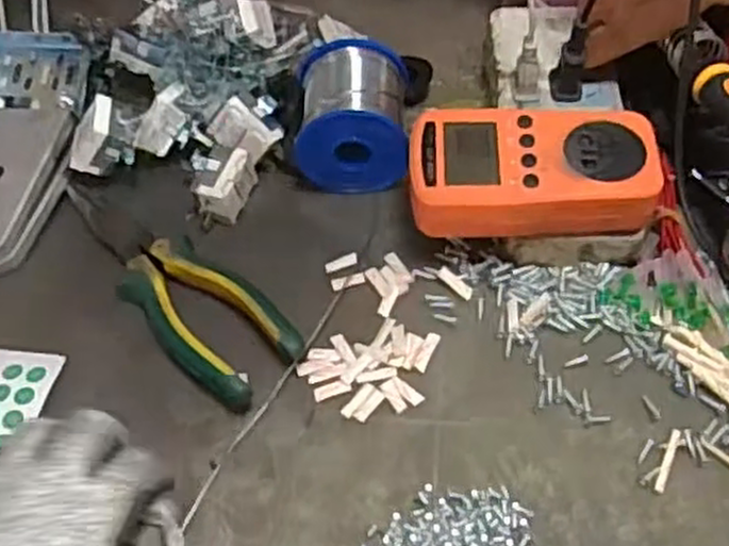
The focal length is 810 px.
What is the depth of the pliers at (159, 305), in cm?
44.6
